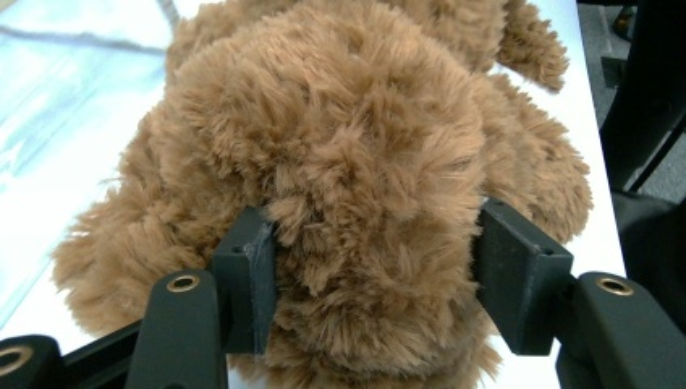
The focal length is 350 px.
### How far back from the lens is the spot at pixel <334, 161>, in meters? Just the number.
0.080

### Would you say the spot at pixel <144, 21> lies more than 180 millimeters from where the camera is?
Yes.

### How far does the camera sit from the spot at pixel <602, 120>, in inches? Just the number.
41.2

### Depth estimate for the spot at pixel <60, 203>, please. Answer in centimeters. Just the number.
21.0

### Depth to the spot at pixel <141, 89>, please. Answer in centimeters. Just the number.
26.0

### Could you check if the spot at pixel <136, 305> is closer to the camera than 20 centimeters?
Yes.

